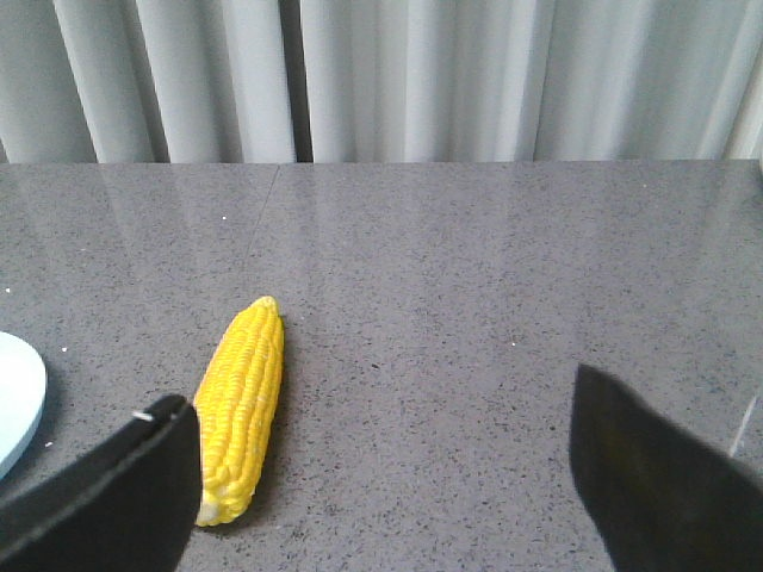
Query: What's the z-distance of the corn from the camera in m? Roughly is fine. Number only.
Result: 0.34
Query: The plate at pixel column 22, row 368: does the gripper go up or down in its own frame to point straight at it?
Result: down
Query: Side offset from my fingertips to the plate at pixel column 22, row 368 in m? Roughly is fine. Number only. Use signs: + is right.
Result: -0.25
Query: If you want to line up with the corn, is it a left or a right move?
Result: left
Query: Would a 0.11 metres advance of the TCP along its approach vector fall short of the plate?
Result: Yes
